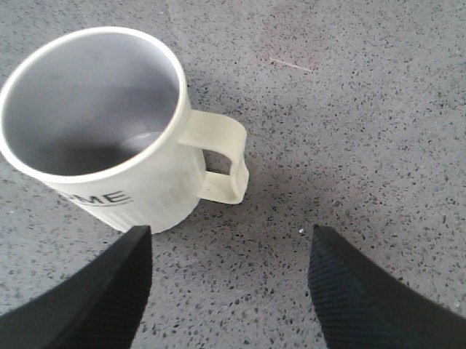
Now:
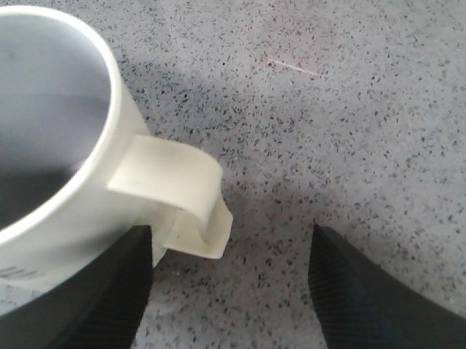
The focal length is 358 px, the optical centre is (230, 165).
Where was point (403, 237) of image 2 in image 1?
[374, 189]
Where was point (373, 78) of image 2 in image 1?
[353, 72]
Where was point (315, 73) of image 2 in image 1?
[308, 69]
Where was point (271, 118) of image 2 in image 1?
[274, 104]
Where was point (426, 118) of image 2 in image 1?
[393, 102]
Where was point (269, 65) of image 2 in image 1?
[272, 63]
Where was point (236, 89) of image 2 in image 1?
[246, 83]
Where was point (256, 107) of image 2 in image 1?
[262, 96]
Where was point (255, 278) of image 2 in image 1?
[265, 221]
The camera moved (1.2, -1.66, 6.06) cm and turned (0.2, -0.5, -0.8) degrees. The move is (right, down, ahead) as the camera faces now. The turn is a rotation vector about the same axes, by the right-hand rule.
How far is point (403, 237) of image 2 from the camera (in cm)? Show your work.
Same point in image 1: (374, 189)
Lens distortion: small
Without the rotation = (374, 189) rotated by (-0.2, 0.5, 0.8) degrees = (377, 192)
Parallax in y = 192 − 237 = -45 px
Pixels from centre = 192 − 165 = 27 px
Depth = (focal length × move down − pixels from centre × move ahead) / parallax = (358 × (-1.66) − 27 × 6.06) / (-45) = (-594.28 − 163.62) / (-45) = -757.9 / (-45) = 16.8 cm
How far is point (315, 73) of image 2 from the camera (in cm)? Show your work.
Same point in image 1: (308, 69)
Lens distortion: small
Without the rotation = (308, 69) rotated by (-0.2, 0.5, 0.8) degrees = (313, 71)
Parallax in x = 313 − 315 = -2 px, too small to triangulate
Depth by eye ≈ 22.1 cm
